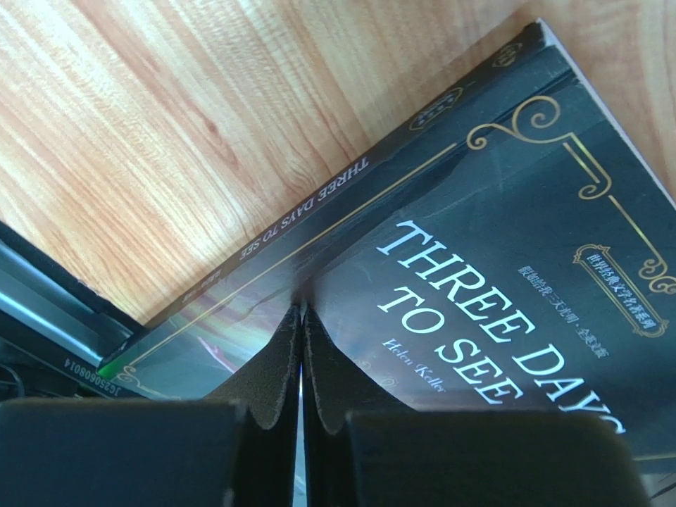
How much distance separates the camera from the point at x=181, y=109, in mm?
Roughly 105 mm from the viewpoint.
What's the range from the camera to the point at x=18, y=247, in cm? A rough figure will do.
16 cm from the camera.
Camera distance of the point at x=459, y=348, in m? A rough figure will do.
It's 0.16 m away.
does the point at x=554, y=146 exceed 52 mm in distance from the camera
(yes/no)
yes
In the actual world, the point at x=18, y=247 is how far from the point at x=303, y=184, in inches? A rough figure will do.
Close to 5 in.
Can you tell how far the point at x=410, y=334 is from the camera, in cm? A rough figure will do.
It's 15 cm away.
